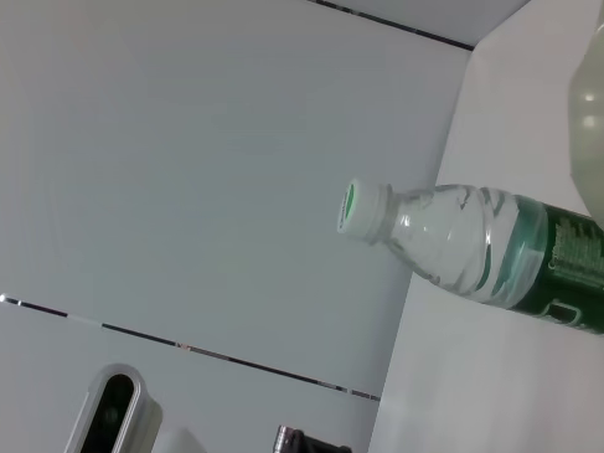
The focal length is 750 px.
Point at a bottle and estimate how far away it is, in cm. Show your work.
Location: (504, 250)
Edges: (474, 299), (504, 191)
Apparent size = sqrt((504 - 474)**2 + (299 - 191)**2) = 112 px
Actual size ~ 5.8 cm
Distance from the camera = focal length * actual size / apparent size = 750 * 5.8 / 112 = 38.8 cm
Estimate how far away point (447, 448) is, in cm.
61.6
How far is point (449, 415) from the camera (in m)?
0.631
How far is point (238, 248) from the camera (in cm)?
82.2
